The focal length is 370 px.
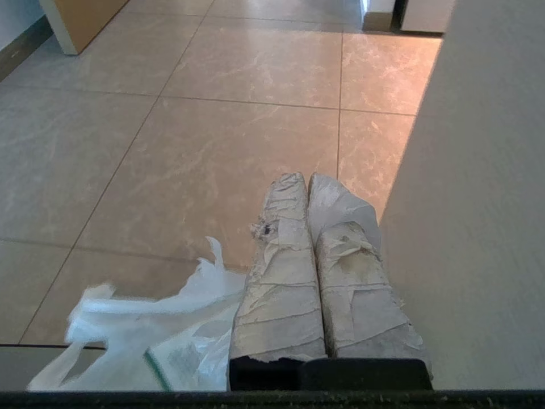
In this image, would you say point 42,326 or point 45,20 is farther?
point 45,20

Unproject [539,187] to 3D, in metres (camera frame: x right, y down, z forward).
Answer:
(0.164, -0.010, 0.221)

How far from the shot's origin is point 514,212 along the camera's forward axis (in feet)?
0.80

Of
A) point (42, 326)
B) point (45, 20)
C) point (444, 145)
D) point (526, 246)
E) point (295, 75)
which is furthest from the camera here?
point (45, 20)

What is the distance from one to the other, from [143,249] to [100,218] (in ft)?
0.53

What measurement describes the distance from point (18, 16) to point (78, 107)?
0.54m

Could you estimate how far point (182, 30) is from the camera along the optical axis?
160.1 centimetres

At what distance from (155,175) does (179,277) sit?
34.5 cm

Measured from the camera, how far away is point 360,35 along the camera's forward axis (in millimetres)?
1563

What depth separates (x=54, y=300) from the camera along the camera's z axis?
80.3cm

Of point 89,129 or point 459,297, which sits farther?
point 89,129

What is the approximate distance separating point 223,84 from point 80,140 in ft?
1.70

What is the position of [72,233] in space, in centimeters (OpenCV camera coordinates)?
(-50.0, 7.2, 91.7)

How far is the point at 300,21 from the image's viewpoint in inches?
64.87

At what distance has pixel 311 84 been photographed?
1.33 meters

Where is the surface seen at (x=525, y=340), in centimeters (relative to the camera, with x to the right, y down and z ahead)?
(15.5, 8.3, 22.0)

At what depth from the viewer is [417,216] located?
0.46m

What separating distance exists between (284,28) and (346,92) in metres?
0.54

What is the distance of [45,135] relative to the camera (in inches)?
45.69

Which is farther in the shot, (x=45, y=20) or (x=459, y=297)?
(x=45, y=20)

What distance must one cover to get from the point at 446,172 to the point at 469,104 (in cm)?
7.2

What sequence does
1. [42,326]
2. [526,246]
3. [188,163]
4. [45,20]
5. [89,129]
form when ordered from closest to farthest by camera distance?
[526,246], [42,326], [188,163], [89,129], [45,20]

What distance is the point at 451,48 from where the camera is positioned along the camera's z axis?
386 mm
